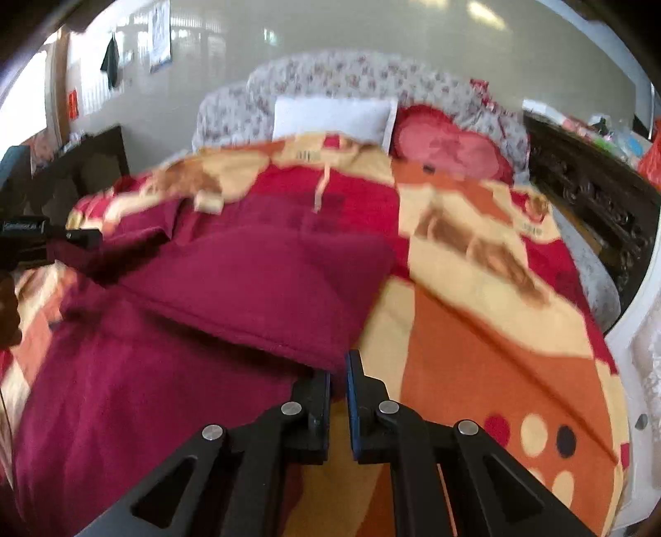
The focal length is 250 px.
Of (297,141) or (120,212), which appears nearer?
(120,212)

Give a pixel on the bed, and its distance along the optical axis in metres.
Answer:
(495, 313), 0.211 metres

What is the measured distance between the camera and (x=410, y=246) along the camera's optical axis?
0.253 m

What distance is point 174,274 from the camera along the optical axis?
182 millimetres

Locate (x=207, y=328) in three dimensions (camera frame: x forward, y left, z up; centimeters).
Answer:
(14.6, 7.9, -2.2)

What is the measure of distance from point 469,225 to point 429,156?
41.6 centimetres

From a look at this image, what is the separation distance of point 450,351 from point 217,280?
0.194 metres

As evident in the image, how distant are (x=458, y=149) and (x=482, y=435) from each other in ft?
2.614

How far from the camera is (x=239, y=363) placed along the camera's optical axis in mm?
168

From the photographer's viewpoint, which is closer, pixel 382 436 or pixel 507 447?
pixel 382 436

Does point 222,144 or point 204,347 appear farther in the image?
point 222,144

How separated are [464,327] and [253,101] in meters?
0.995

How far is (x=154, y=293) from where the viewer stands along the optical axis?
6.64 inches

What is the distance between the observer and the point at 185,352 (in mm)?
175

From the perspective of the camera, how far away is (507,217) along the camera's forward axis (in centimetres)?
38.4

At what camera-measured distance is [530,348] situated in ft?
0.620

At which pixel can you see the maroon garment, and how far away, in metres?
[256, 284], 0.165 metres

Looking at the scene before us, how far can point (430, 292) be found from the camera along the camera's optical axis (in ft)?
0.737

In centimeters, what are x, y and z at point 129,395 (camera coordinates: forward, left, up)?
(14.5, 16.3, -8.3)
